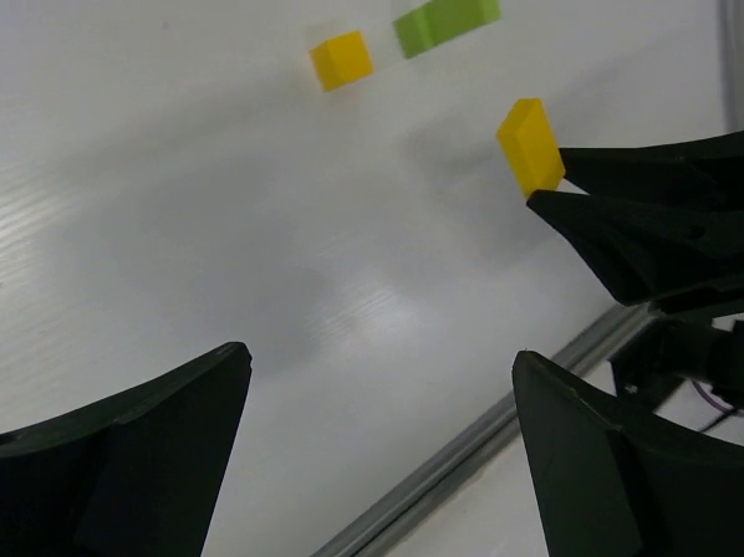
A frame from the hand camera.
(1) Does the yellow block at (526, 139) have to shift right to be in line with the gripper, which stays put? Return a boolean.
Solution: false
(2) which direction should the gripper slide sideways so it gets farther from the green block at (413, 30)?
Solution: left
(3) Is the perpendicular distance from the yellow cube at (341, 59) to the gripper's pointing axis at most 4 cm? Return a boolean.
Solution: true
